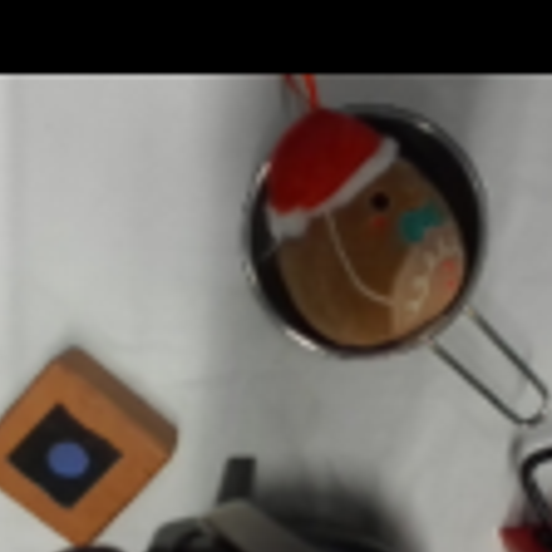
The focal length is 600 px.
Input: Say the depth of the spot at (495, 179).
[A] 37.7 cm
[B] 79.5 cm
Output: A
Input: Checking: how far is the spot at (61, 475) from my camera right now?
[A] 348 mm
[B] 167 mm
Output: A
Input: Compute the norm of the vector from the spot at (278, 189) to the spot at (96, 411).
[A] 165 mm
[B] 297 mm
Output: A
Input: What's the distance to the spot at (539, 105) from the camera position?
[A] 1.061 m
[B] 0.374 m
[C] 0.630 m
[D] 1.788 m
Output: B
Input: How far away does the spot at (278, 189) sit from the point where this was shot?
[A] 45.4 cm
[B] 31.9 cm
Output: B
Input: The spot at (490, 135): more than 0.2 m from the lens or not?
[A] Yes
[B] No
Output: A
